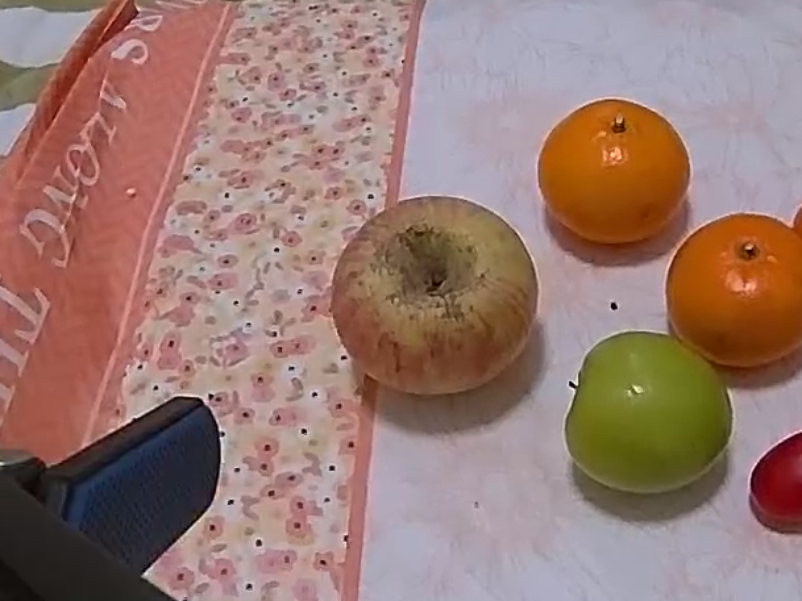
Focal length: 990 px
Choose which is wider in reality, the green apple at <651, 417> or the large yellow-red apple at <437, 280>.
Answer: large yellow-red apple
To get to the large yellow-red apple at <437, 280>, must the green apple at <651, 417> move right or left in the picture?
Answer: left
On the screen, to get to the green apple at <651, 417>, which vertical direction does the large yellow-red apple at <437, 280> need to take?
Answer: down
